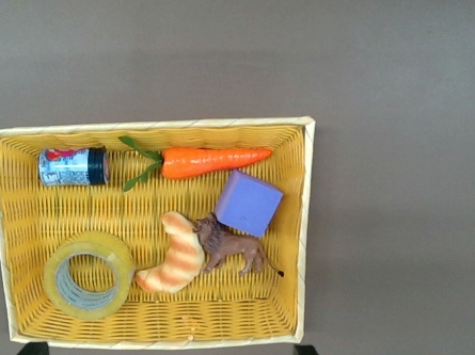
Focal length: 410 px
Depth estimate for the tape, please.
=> Around 55.3 centimetres
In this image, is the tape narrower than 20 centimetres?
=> Yes
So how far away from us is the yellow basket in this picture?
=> Around 58.1 centimetres
